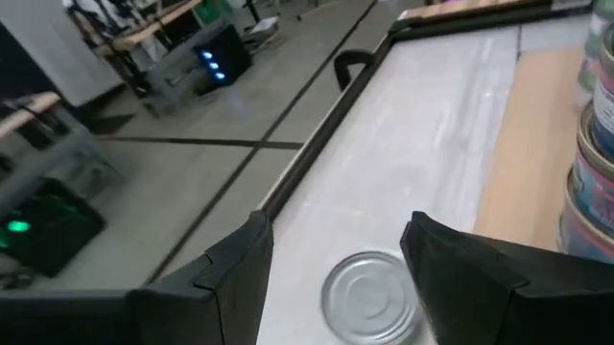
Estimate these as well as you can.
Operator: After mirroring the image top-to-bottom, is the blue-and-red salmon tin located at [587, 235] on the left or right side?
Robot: right
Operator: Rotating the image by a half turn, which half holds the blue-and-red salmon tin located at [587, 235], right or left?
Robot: left
